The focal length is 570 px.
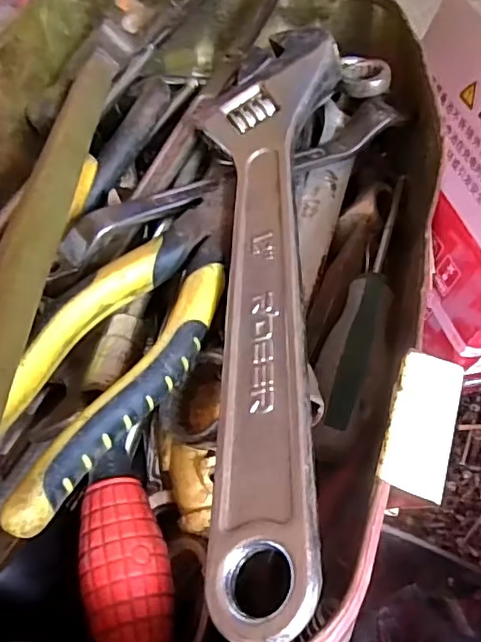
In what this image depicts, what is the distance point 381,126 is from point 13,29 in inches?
9.43

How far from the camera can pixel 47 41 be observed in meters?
0.41

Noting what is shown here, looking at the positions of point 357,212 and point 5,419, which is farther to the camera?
point 357,212

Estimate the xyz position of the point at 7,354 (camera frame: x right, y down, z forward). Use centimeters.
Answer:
(-6.7, 1.0, 17.2)

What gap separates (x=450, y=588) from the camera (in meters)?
0.56

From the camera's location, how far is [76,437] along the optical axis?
17.7cm

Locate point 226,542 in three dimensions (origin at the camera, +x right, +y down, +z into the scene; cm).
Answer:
(-0.4, 6.1, 15.6)

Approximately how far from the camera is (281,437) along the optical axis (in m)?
0.17

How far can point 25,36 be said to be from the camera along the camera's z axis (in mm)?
392

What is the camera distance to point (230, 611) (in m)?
0.14

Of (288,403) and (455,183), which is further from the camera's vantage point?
(455,183)

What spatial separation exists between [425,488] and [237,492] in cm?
5.7

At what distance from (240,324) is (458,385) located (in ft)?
0.26

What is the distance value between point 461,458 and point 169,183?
1.372ft

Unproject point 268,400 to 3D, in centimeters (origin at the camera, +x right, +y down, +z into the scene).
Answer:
(0.9, 2.5, 17.9)

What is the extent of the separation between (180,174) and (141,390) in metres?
0.14

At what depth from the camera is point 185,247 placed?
0.24 m

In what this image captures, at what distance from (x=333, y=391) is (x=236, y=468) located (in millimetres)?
68

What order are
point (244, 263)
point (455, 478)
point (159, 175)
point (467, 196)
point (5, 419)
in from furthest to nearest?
point (455, 478)
point (467, 196)
point (159, 175)
point (244, 263)
point (5, 419)

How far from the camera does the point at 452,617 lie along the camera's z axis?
0.53 metres

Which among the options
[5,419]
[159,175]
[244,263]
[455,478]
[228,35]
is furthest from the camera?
[455,478]

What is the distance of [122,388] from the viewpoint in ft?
0.62

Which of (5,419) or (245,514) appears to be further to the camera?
(5,419)
